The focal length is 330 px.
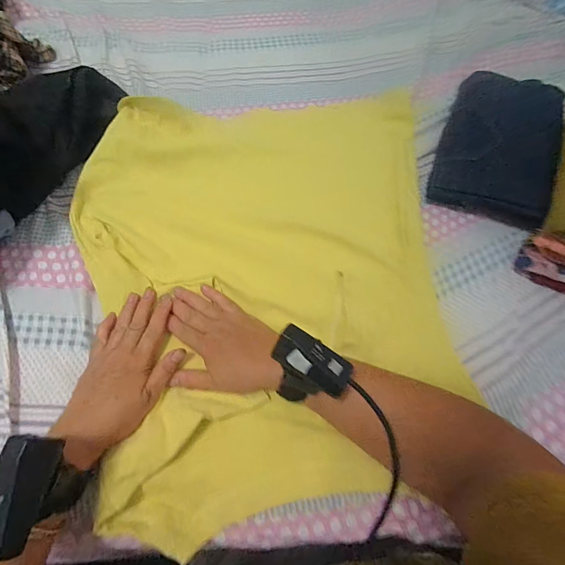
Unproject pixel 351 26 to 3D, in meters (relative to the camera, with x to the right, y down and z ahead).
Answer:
(0.134, -0.498, 0.600)

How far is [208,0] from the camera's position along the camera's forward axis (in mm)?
651

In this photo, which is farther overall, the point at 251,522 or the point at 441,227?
the point at 441,227

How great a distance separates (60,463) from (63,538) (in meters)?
0.123

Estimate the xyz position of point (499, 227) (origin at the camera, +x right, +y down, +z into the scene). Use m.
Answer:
(0.300, -0.078, 0.443)

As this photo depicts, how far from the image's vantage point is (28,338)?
14.56 inches

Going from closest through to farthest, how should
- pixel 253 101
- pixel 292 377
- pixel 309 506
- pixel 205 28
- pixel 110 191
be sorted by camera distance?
pixel 292 377 → pixel 309 506 → pixel 110 191 → pixel 253 101 → pixel 205 28

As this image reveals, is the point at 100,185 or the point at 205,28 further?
the point at 205,28

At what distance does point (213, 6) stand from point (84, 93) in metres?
0.402

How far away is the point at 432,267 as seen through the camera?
41.2 centimetres

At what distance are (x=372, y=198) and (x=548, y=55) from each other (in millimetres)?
500

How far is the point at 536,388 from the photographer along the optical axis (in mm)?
352

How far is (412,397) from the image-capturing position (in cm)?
30.5

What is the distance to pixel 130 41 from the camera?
57.8 centimetres

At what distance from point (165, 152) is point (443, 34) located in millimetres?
563

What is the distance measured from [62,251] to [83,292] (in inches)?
2.85

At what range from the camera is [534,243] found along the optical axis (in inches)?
15.38

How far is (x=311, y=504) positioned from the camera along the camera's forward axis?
32.5 centimetres

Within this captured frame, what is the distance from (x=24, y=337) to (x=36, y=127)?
25.7 cm

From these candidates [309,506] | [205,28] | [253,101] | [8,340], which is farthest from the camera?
[205,28]

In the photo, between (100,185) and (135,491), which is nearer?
(135,491)

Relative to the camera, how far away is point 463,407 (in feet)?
0.941

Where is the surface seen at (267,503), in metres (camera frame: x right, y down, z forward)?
(-0.014, 0.209, 0.325)
